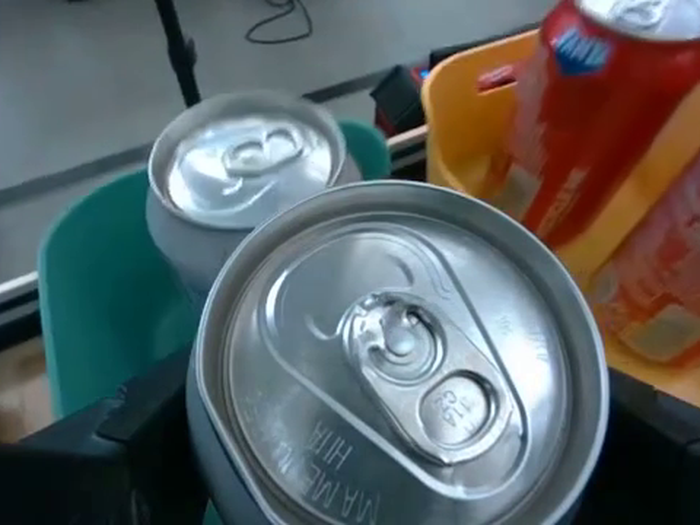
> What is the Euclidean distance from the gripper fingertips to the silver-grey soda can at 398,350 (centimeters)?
3.7
